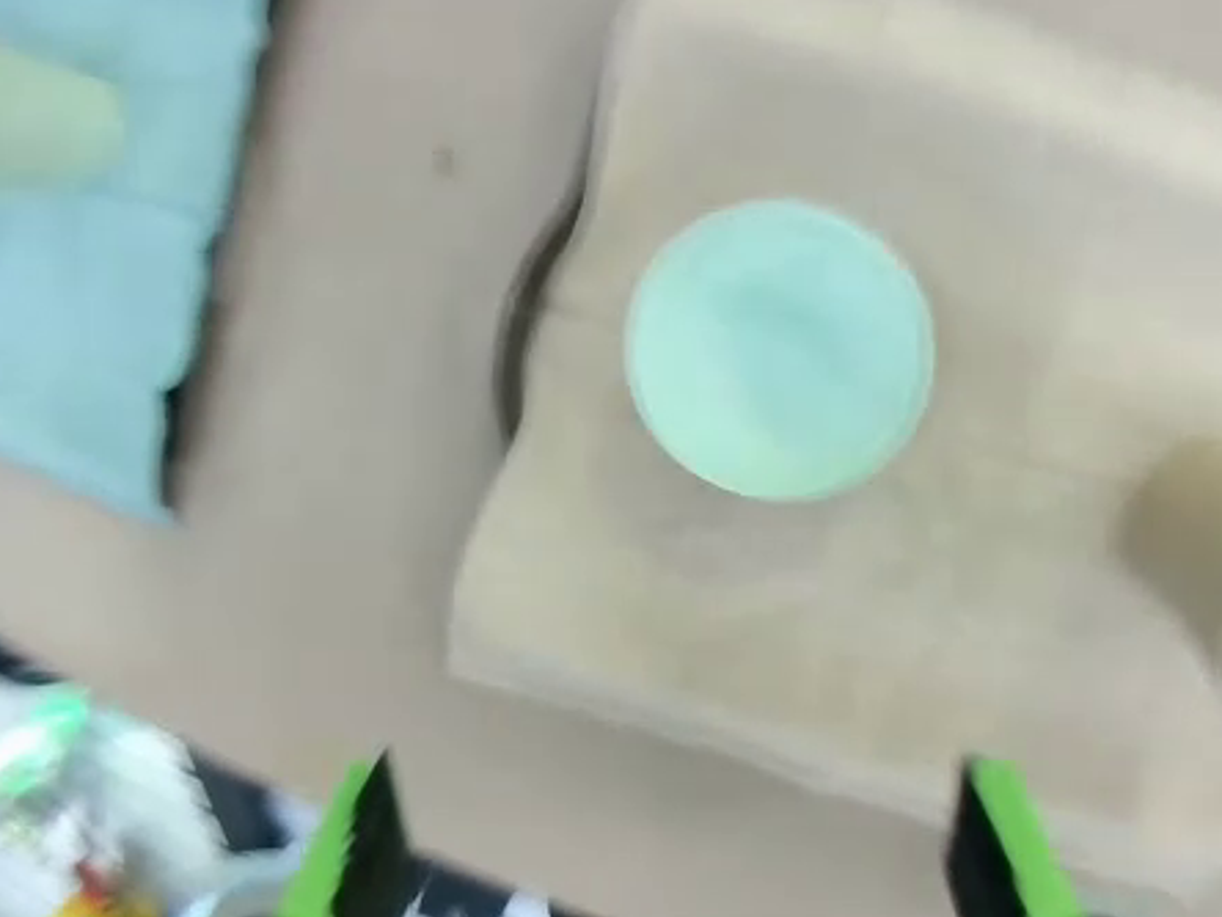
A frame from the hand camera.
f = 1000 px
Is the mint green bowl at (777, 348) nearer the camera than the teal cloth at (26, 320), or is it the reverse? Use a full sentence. The mint green bowl at (777, 348) and the teal cloth at (26, 320) differ in depth, and the closer of them is the mint green bowl.
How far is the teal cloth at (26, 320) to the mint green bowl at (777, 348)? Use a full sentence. In the real scene, the teal cloth at (26, 320) and the mint green bowl at (777, 348) are separated by 42.3 centimeters, point to point.
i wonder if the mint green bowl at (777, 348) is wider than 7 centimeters yep
